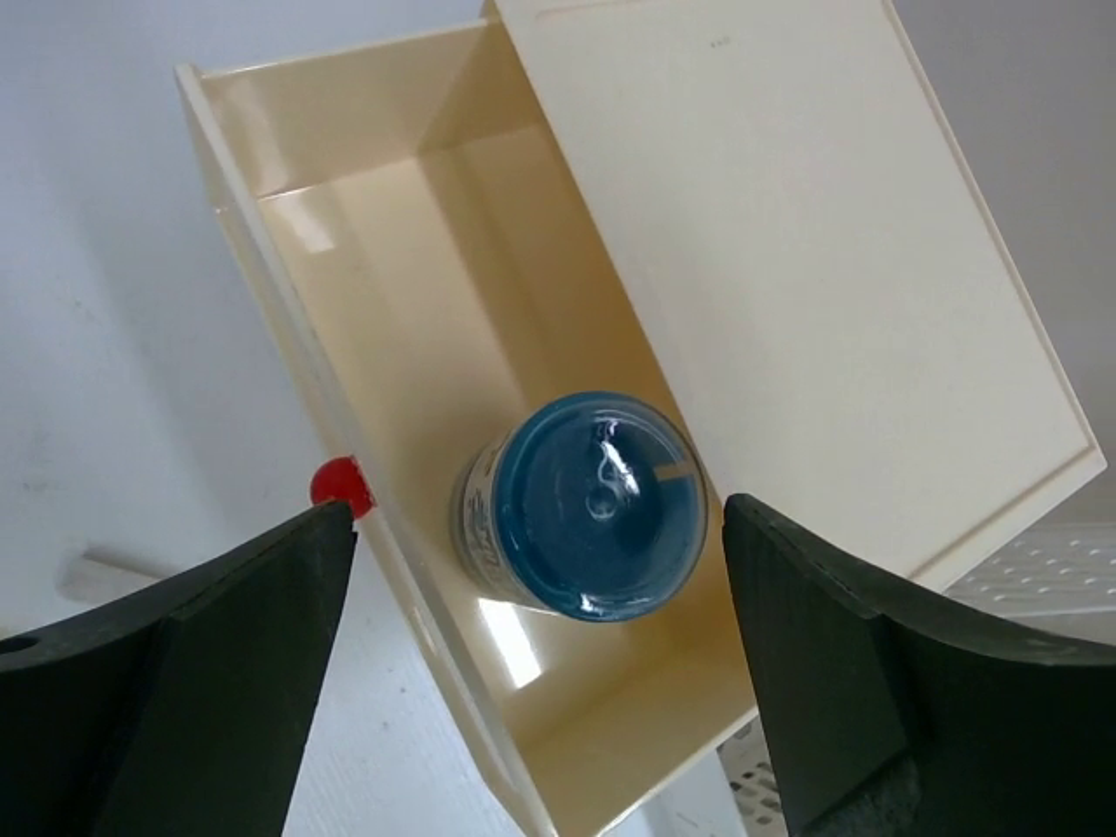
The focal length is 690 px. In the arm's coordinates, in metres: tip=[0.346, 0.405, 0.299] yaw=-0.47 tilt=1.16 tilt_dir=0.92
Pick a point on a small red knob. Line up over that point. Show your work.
Small red knob: pixel (339, 480)
Spot straight below the gripper: (496, 525)
Gap right in the picture ≈ -0.037 m
Gap up in the picture ≈ 0.015 m
Picture right, in the arm's axes = (cos(yaw), sin(yaw)) = (cos(-0.47), sin(-0.47)) = (0.892, -0.453)
Picture up, in the arm's axes = (-sin(yaw), cos(yaw)) = (0.453, 0.892)
Move = gap right * picture right + gap up * picture up = -0.037 * (0.892, -0.453) + 0.015 * (0.453, 0.892) = (-0.026, 0.030) m
Goal = tip + move = (0.346, 0.405) + (-0.026, 0.030) = (0.320, 0.435) m
Length of the move = sqrt((-0.026)^2 + 0.030^2) = 0.040 m
Already lined up (within 0.02 m)? 0.040 >= 0.02, so no
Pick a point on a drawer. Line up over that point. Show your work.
Drawer: pixel (703, 208)
Spot straight below the gripper: (496, 525)
Gap right in the picture ≈ 0.064 m
Gap up in the picture ≈ 0.101 m
Picture right, in the arm's axes = (cos(yaw), sin(yaw)) = (cos(-0.47), sin(-0.47)) = (0.892, -0.453)
Picture up, in the arm's axes = (-sin(yaw), cos(yaw)) = (0.453, 0.892)
Move = gap right * picture right + gap up * picture up = 0.064 * (0.892, -0.453) + 0.101 * (0.453, 0.892) = (0.103, 0.061) m
Goal = tip + move = (0.346, 0.405) + (0.103, 0.061) = (0.449, 0.466) m
Length of the move = sqrt(0.103^2 + 0.061^2) = 0.120 m
Already lined up (within 0.02 m)? 0.120 >= 0.02, so no
